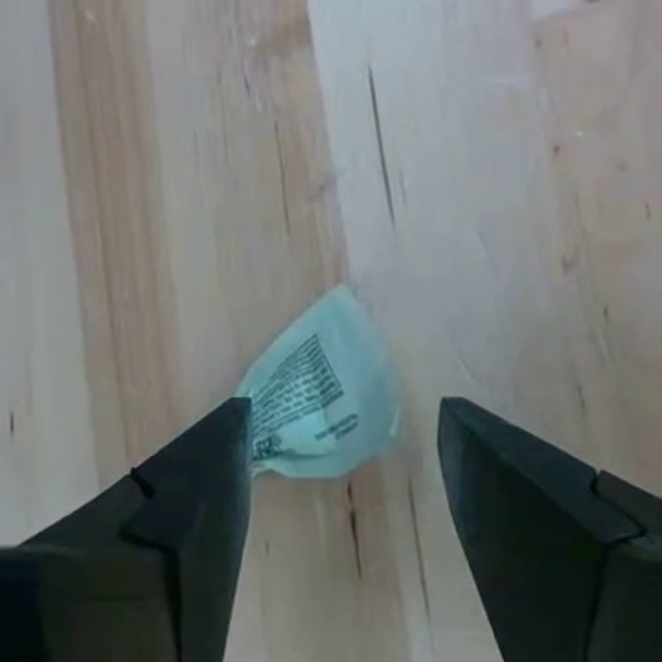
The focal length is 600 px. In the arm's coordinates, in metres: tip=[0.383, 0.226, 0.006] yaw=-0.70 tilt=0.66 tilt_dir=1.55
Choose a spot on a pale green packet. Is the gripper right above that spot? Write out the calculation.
Pale green packet: at (319, 385)
Going straight down, the gripper lands at: (373, 428)
Offset right in the picture ≈ -0.010 m
Offset up in the picture ≈ 0.009 m
Picture right, in the arm's axes = (cos(yaw), sin(yaw)) = (cos(-0.70), sin(-0.70)) = (0.765, -0.644)
Picture up, in the arm's axes = (-sin(yaw), cos(yaw)) = (0.644, 0.765)
Move = offset right × picture right + offset up × picture up = -0.010 × (0.765, -0.644) + 0.009 × (0.644, 0.765) = (-0.002, 0.013) m
New position = tip + move = (0.383, 0.226) + (-0.002, 0.013) = (0.381, 0.239) m
Length of the move = √((-0.002)² + 0.013²) = 0.013 m
Lined up (within 0.02 m)? 0.013 < 0.02, so yes
